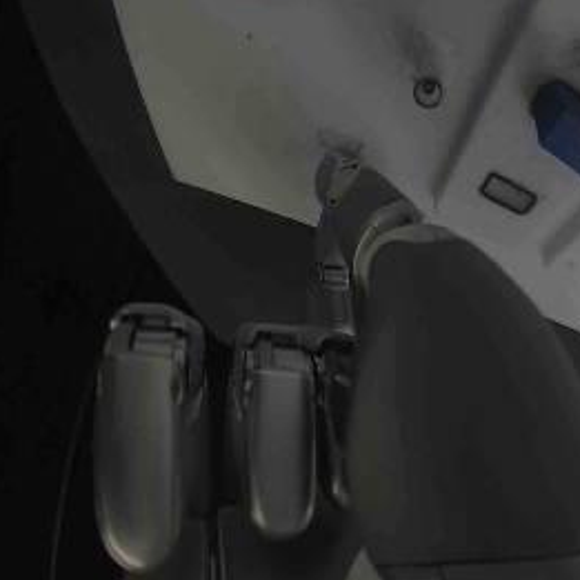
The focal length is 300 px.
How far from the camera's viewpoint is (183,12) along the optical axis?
10.6 centimetres

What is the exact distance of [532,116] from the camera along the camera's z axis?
7.2 centimetres

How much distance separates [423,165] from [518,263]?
3.06 inches

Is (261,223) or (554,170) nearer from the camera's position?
(554,170)

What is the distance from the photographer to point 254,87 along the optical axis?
12.5 centimetres

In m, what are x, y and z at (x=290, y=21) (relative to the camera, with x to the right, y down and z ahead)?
(-0.005, -0.079, 0.095)

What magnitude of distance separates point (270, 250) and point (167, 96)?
0.118 metres

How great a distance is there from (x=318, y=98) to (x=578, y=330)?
22.3 cm

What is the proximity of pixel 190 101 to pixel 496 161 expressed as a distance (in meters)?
0.147

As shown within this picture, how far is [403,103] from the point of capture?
0.101 metres

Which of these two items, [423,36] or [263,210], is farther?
[263,210]

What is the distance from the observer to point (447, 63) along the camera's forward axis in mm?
81

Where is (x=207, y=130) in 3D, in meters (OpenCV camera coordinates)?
(-0.048, -0.069, 0.156)

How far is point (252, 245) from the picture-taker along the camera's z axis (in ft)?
0.783

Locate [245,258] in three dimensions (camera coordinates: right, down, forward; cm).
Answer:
(-3.9, -2.2, 26.2)

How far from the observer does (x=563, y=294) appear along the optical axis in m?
0.131

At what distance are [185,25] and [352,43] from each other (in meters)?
0.074

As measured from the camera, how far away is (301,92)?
0.118m

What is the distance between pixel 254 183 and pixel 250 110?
46 millimetres

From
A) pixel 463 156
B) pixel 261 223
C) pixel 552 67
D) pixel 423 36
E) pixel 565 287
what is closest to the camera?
pixel 552 67

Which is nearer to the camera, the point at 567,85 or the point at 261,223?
the point at 567,85

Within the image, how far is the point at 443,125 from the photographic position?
0.100 metres

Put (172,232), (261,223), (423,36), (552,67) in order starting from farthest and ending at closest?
(172,232) → (261,223) → (423,36) → (552,67)
